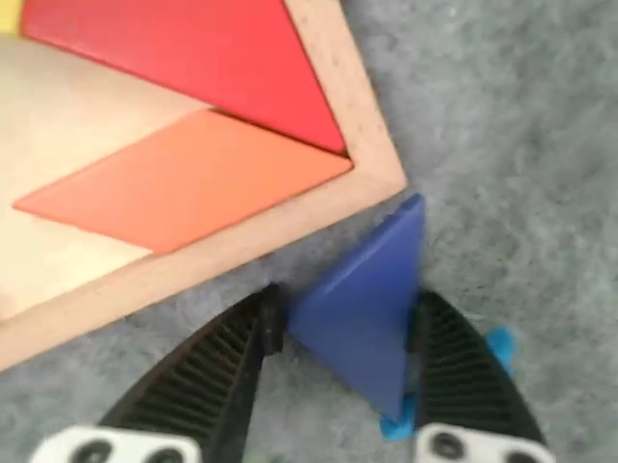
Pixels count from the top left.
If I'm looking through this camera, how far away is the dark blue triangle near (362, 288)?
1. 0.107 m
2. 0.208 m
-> 1
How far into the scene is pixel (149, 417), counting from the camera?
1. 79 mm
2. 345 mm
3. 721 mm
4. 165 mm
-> 1
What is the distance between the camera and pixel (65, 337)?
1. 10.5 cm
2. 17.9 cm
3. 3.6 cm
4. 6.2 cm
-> 1
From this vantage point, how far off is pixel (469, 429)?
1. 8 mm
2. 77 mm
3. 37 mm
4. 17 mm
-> 2
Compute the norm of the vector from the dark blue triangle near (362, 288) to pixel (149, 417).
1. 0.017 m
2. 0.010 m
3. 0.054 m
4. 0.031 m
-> 3
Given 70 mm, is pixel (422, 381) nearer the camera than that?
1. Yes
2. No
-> 2
